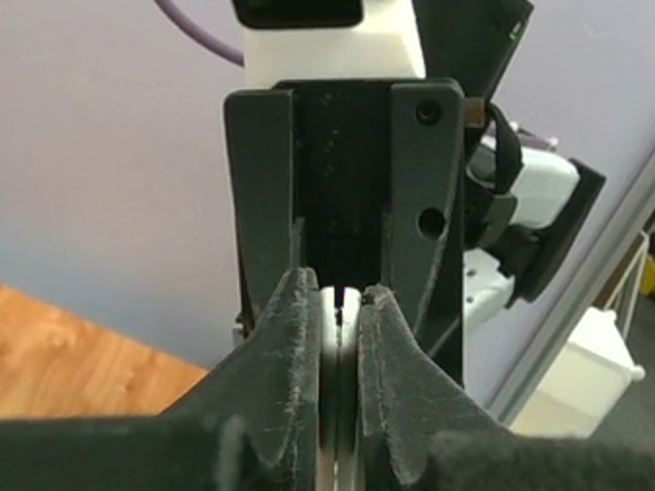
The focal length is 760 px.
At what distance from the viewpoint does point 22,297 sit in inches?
30.44

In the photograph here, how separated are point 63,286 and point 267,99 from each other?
2.211 feet

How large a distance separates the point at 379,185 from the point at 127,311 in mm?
659

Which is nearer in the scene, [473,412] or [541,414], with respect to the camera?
[473,412]

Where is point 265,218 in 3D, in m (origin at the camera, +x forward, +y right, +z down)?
(0.221, -0.018, -0.008)

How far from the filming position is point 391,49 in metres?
0.238

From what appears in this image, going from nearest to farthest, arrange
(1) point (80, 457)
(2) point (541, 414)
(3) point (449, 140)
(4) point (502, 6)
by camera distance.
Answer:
1. (1) point (80, 457)
2. (3) point (449, 140)
3. (4) point (502, 6)
4. (2) point (541, 414)

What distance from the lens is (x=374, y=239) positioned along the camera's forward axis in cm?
24.5

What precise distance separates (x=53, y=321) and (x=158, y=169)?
0.183 meters

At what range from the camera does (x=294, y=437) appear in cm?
7.7

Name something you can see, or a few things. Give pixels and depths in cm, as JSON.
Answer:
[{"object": "clip", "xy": [339, 375], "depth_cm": 11.7}]

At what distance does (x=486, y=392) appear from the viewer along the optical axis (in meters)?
0.878

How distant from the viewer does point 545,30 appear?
2.367 feet

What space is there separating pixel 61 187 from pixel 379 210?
62.8 centimetres

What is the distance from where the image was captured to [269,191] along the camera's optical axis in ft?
0.729

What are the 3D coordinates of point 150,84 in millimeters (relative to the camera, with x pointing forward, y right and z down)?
(753, -176, -161)

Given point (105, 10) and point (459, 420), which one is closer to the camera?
point (459, 420)

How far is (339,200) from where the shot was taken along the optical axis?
243 millimetres
